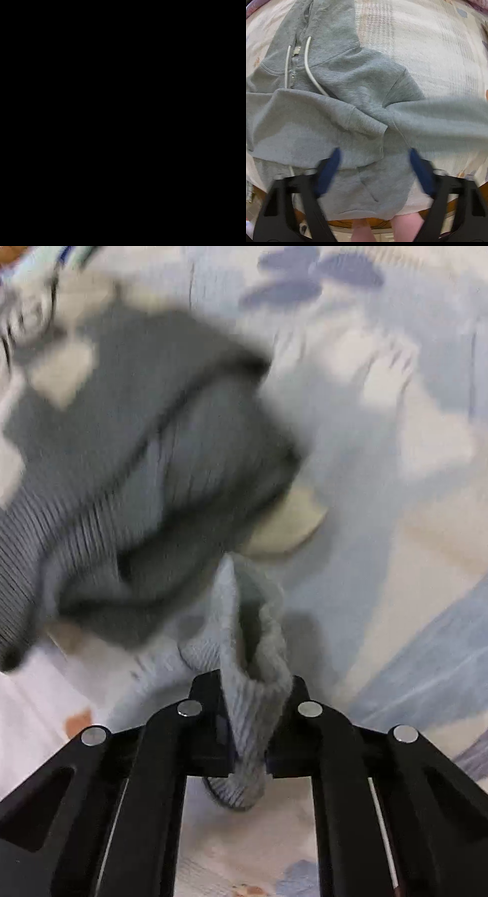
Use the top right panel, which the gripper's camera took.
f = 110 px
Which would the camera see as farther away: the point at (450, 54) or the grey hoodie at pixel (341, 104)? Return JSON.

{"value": "point at (450, 54)"}

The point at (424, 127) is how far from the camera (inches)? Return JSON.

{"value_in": 6.3}

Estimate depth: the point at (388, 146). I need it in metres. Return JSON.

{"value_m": 0.170}

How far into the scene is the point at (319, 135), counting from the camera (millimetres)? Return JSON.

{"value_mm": 161}

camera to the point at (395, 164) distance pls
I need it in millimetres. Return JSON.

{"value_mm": 175}

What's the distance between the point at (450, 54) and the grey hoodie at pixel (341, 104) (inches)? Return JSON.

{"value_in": 10.0}

